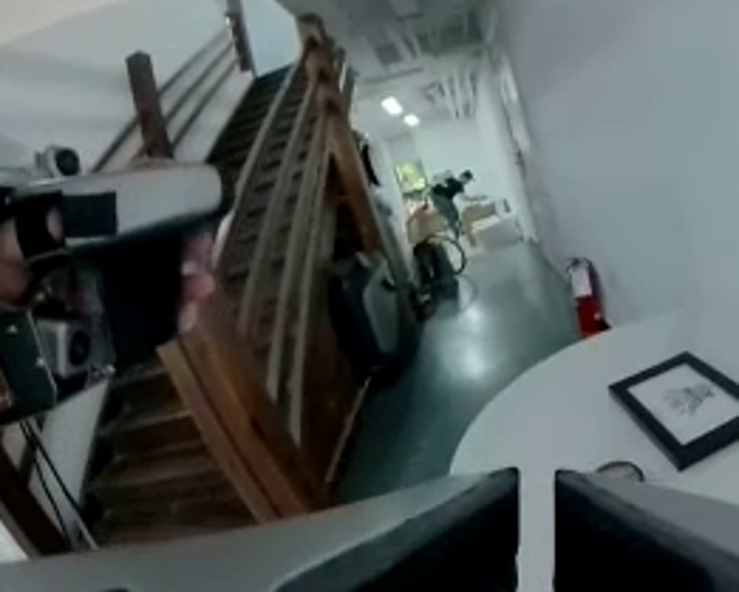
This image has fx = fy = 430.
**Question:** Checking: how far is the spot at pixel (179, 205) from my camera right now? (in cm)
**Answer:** About 21.4 centimetres.

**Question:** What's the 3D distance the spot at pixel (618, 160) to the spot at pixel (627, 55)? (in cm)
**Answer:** About 39.0 centimetres.

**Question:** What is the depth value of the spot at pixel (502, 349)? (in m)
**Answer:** About 2.359 metres.

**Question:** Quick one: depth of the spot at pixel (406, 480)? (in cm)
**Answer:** About 163.9 centimetres.

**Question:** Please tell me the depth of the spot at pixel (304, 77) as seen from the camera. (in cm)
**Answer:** About 270.0 centimetres.

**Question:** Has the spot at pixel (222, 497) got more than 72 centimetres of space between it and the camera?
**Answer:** Yep.

